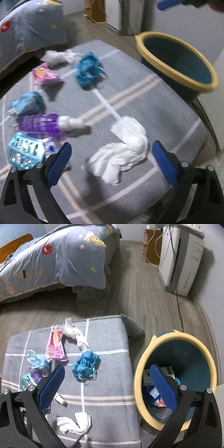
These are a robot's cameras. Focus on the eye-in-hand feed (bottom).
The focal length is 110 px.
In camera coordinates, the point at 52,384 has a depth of 7.7 cm.
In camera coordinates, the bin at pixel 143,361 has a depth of 22.1 cm.
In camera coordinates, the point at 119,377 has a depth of 23.8 cm.
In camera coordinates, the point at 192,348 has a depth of 25.4 cm.
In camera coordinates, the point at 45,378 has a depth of 7.6 cm.
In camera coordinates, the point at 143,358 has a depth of 22.6 cm.
